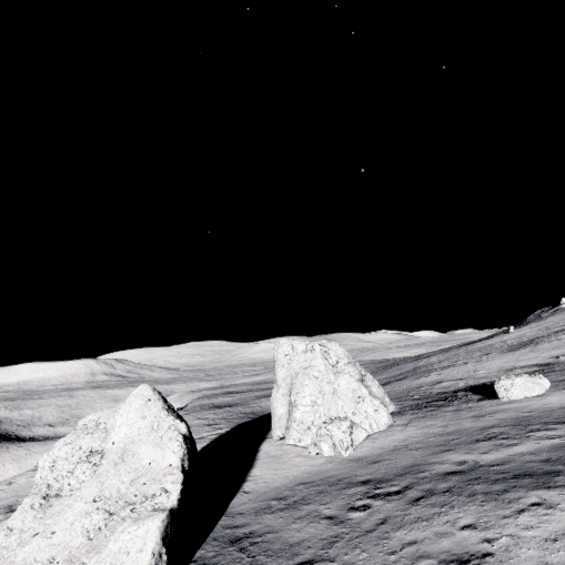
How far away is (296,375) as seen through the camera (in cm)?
1951

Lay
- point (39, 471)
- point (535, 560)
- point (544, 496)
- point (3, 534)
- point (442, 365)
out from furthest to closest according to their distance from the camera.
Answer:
1. point (442, 365)
2. point (39, 471)
3. point (3, 534)
4. point (544, 496)
5. point (535, 560)

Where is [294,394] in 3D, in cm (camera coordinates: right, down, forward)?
(65, 608, 1846)

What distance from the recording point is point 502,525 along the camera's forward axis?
25.5 feet

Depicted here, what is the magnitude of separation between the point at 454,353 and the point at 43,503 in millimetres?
49733

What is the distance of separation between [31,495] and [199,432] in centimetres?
2316

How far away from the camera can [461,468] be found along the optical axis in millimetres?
11578

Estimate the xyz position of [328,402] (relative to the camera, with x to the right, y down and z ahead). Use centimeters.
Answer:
(236, 635, 1802)

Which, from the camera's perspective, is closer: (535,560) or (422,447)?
(535,560)

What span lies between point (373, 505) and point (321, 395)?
23.9ft

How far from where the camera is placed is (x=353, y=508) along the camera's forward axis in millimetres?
10984

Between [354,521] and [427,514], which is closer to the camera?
[427,514]

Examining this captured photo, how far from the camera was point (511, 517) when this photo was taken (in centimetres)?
792

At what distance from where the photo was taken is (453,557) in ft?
24.0

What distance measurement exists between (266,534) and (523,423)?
36.6 feet

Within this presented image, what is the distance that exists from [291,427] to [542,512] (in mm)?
12042

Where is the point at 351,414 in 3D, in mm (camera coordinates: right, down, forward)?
(3609, 7073, 18228)

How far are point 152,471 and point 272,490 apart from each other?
18.4ft

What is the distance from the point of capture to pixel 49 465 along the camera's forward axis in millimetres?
12481

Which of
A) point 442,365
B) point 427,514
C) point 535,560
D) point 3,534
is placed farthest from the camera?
point 442,365

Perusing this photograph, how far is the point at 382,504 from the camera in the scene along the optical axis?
1070cm

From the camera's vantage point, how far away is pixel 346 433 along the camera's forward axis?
16577 mm
